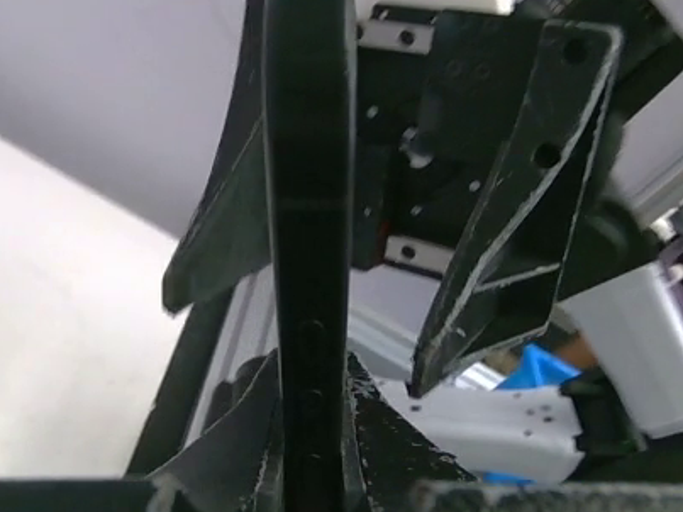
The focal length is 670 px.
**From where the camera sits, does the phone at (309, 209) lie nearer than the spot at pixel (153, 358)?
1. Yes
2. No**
1

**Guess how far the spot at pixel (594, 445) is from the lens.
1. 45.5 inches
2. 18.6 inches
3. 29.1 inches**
2

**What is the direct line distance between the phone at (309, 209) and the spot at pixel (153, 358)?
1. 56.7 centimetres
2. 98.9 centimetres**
1

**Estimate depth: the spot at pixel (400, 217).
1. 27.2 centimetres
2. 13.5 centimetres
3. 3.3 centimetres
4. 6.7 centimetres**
1

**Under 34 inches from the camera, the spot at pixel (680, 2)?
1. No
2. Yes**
2

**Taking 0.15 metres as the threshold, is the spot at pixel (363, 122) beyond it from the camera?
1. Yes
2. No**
1

